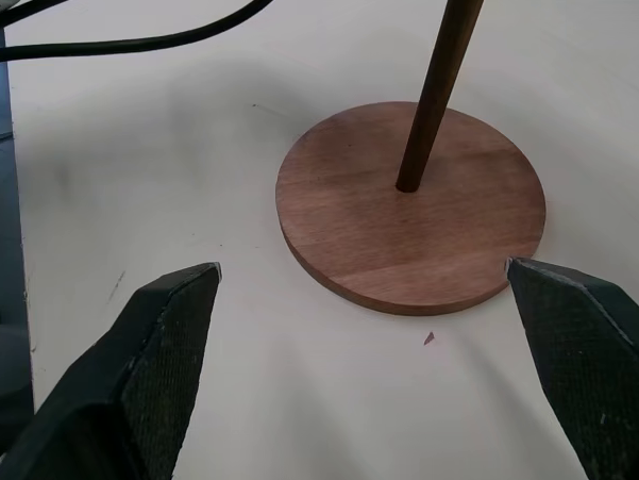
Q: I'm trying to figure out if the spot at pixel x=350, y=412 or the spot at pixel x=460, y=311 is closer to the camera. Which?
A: The spot at pixel x=350, y=412.
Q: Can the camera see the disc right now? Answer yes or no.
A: Yes.
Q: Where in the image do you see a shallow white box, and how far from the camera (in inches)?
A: No shallow white box in view.
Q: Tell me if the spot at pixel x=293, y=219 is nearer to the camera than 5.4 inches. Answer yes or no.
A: No.
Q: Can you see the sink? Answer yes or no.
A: No.
